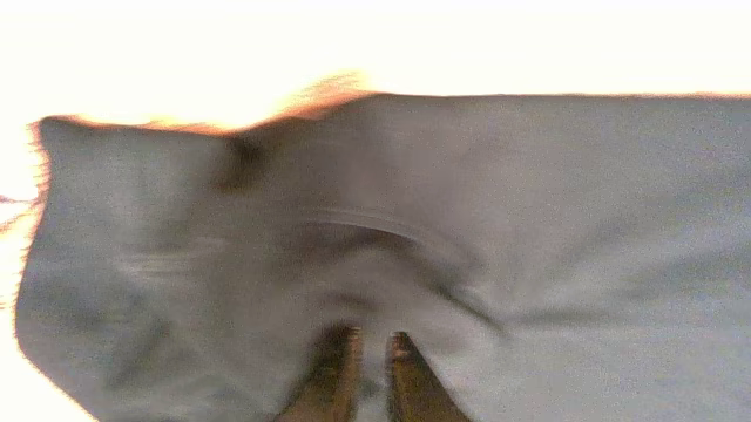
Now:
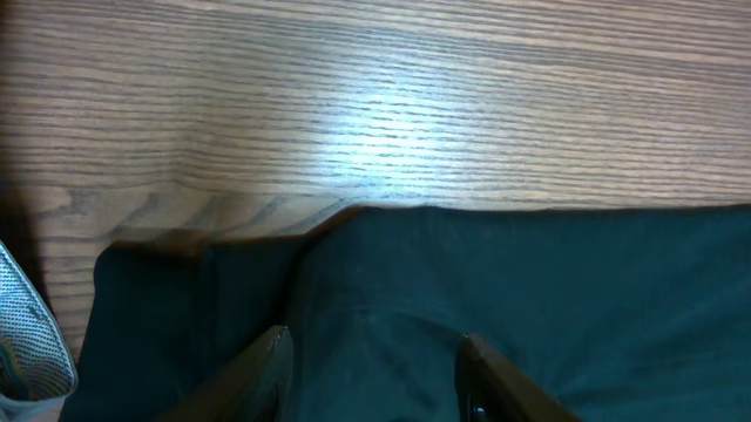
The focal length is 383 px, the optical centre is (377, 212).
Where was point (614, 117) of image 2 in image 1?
out of view
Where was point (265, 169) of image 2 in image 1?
out of view
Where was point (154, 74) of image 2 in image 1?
out of view
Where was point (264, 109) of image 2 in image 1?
out of view
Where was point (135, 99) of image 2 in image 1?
out of view
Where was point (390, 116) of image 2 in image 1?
out of view
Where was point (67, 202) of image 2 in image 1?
out of view
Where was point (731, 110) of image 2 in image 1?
out of view
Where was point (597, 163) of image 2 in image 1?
out of view
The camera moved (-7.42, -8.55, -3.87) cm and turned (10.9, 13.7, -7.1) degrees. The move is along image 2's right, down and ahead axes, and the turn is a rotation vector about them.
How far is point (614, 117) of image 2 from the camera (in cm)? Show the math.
Match in image 1: out of view, so can't triangulate
Depth by eye ~ 23.1 cm
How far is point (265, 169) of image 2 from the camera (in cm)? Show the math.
Match in image 1: out of view, so can't triangulate
Depth by eye ~ 19.9 cm
